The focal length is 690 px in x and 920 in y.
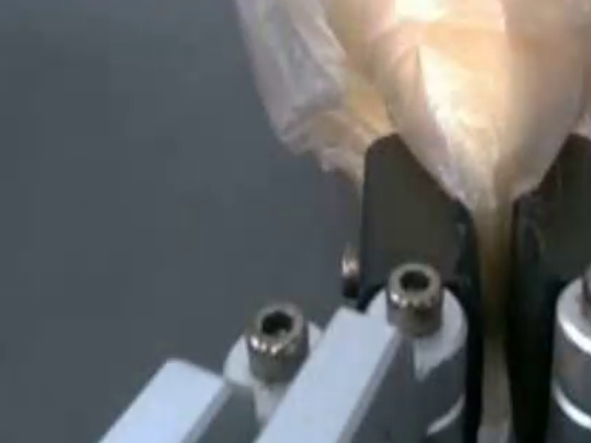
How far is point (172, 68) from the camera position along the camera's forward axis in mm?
209

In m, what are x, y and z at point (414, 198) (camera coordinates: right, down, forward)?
(0.019, -0.003, 0.111)

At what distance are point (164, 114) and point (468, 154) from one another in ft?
0.361

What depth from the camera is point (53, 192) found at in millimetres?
183

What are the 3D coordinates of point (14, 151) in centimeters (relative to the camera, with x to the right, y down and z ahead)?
(-7.2, -1.4, 19.4)

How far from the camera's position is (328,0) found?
12.6cm

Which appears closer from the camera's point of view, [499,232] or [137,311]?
[499,232]

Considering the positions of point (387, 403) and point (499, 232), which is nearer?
point (387, 403)

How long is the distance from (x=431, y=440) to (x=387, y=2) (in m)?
0.055

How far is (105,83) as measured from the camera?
0.683ft

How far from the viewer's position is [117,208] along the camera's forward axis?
17.6 centimetres

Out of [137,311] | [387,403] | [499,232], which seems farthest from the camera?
[137,311]

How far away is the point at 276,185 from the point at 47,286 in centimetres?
5.4

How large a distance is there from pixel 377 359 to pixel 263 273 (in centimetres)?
8.3

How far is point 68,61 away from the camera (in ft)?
0.713

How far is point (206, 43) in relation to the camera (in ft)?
0.712

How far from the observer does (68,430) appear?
5.63 inches

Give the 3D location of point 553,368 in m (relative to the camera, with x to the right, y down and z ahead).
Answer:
(0.037, 0.016, 0.096)

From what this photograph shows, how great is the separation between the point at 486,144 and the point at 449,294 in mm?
21

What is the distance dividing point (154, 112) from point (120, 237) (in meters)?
0.037

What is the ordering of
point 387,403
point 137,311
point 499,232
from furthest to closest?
point 137,311 → point 499,232 → point 387,403

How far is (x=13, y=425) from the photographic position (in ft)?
0.475
